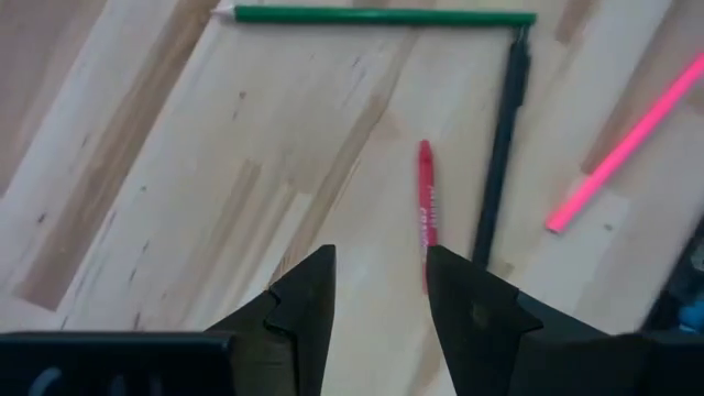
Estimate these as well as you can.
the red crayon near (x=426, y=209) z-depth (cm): 20.0
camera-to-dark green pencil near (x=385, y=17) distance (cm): 18.5
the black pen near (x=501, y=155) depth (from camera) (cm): 20.0
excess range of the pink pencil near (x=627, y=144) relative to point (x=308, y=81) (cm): 2.8
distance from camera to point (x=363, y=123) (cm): 19.1
